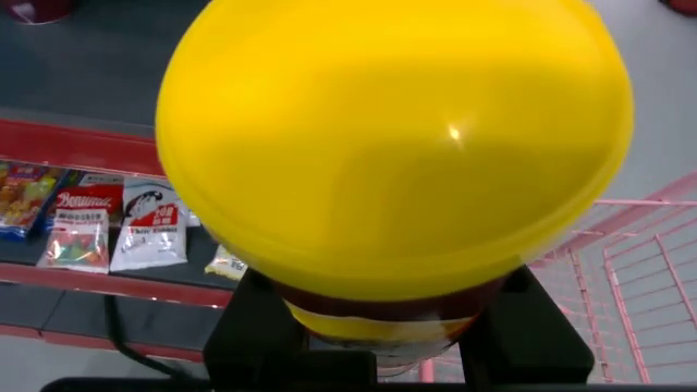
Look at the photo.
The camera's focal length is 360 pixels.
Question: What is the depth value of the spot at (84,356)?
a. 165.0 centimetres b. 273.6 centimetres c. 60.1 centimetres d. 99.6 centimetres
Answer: d.

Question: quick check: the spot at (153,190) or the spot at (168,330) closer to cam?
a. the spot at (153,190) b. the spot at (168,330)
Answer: a.

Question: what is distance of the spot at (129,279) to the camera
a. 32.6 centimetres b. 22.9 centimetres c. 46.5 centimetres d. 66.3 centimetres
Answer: d.

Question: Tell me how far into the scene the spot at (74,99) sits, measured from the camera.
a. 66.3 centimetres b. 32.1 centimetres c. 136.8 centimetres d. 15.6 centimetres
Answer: b.

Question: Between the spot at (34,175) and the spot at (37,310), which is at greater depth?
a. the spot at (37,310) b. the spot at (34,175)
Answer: a.

